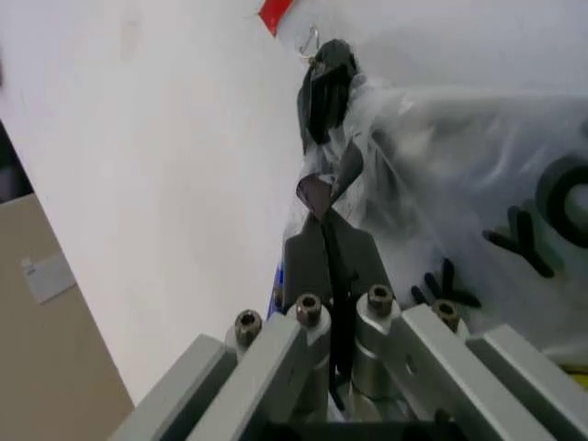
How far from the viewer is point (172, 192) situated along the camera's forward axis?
1.412 ft

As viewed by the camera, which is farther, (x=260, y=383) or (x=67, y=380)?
(x=67, y=380)

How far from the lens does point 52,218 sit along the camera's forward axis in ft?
2.47

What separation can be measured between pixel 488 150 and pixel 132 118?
456 millimetres

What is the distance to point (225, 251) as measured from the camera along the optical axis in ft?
1.28

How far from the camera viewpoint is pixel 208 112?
35.4 cm

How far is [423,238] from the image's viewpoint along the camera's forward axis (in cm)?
20.3

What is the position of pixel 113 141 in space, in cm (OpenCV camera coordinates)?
(-30.0, -9.9, 49.5)

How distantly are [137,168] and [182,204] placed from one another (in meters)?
0.11

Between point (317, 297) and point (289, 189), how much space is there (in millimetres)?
221

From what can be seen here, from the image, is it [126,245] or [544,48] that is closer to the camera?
[544,48]

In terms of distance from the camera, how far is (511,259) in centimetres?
17.8

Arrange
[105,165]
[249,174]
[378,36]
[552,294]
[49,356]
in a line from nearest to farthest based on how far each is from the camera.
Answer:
[552,294] < [378,36] < [249,174] < [105,165] < [49,356]

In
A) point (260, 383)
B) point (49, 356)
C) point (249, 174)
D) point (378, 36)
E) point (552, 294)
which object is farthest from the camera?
point (49, 356)

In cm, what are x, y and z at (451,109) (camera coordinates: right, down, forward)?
(9.7, -5.1, 17.9)

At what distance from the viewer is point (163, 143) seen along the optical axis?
1.371ft

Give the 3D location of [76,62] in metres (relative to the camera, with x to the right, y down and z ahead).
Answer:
(-0.372, -0.205, 0.506)

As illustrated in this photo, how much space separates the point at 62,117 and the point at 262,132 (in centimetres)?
51.1

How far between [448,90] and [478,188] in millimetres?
53

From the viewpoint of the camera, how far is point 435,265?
7.92 inches

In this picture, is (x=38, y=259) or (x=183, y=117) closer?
(x=183, y=117)

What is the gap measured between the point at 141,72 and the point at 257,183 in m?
0.23

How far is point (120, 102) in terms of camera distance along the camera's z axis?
45.5cm
